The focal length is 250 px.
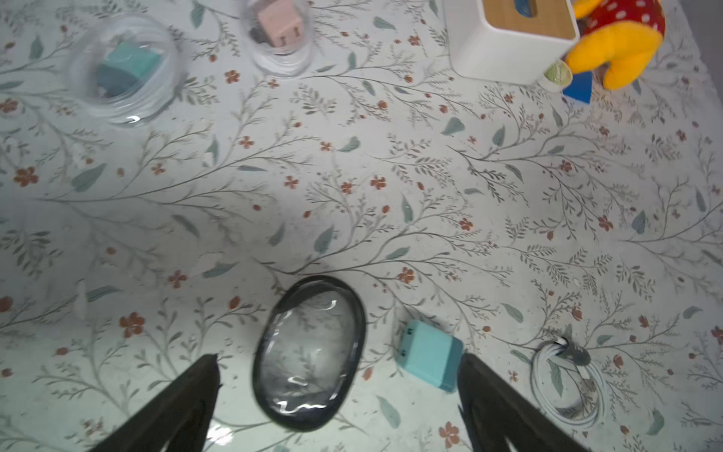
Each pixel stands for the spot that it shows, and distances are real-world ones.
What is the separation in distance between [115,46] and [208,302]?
0.796ft

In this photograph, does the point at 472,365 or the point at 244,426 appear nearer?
the point at 472,365

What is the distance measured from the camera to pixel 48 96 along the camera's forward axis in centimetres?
24.9

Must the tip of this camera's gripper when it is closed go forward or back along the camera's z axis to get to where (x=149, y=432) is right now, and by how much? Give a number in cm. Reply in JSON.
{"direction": "back", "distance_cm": 3.4}

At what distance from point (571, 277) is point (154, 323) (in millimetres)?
406

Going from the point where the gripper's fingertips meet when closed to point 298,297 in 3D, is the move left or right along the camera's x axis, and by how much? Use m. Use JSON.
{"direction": "left", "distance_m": 0.042}

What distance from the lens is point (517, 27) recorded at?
27.6 centimetres

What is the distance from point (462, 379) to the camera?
0.091 m

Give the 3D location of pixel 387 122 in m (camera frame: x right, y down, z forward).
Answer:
(0.049, -0.109, 0.290)

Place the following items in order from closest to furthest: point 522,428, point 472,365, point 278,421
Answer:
point 522,428 → point 472,365 → point 278,421

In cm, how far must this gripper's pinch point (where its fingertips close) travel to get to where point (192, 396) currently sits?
4.9

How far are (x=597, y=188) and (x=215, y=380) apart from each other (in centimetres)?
42.2

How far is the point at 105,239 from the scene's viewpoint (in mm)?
224

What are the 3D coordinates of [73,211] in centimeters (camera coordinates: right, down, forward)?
(-24.3, -1.1, 22.6)

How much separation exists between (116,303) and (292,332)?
149 mm

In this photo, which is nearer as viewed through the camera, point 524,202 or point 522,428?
point 522,428

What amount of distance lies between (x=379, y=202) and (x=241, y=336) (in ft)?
0.572

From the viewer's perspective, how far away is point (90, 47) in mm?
234

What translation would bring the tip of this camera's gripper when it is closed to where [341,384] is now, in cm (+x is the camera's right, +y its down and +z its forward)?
(-0.2, 7.4, 11.4)

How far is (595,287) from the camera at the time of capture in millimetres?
270

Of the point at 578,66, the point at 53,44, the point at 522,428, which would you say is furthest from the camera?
the point at 578,66

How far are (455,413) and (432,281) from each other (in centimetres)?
10.7

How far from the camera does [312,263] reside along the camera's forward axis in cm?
24.0

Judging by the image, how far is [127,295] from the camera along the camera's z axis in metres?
0.215

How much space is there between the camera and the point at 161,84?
242 mm

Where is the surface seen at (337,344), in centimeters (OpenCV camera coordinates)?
(-0.6, 10.0, 22.5)

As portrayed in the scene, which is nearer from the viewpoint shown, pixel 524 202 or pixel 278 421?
pixel 278 421
